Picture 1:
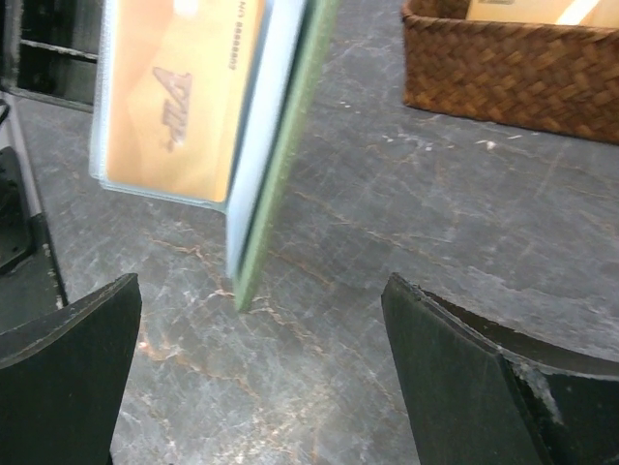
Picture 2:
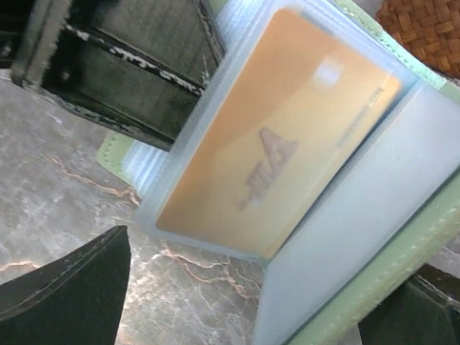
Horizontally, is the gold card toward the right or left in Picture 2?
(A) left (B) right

B

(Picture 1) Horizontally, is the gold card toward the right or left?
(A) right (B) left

B

